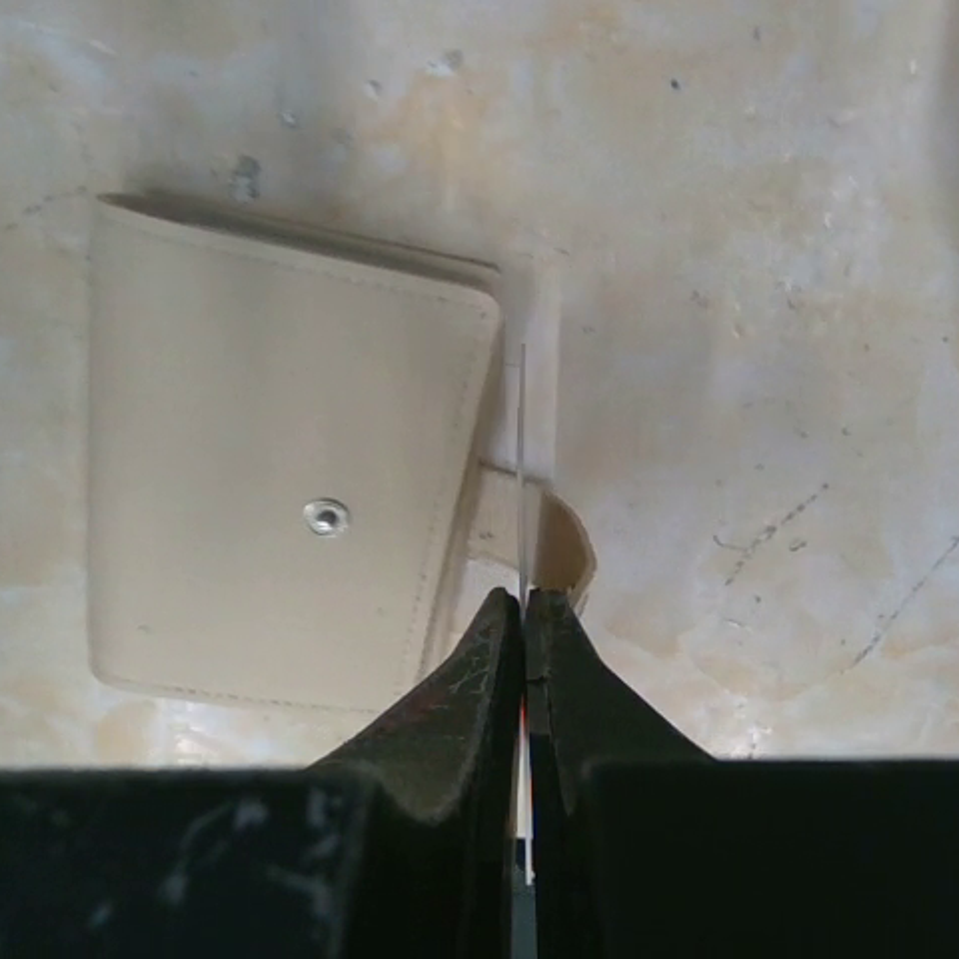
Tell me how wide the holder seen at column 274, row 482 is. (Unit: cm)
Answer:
I'd say 7.3 centimetres.
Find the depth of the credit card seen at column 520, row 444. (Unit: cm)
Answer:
Somewhere near 18.7 centimetres.
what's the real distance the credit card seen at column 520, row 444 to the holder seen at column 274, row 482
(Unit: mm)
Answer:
Looks like 51 millimetres.
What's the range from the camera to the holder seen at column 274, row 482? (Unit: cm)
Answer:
17.3 centimetres from the camera.
